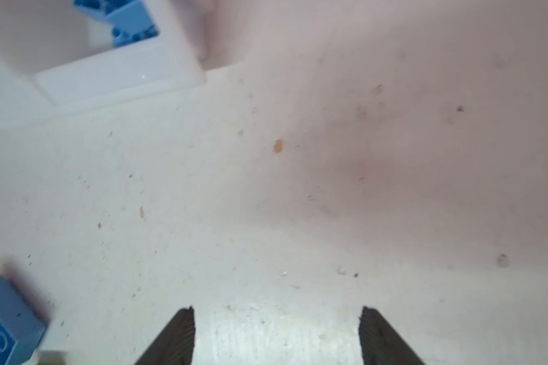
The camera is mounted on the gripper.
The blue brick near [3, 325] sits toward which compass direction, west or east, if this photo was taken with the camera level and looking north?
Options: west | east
west

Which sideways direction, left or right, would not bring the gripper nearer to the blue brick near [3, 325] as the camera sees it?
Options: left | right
right

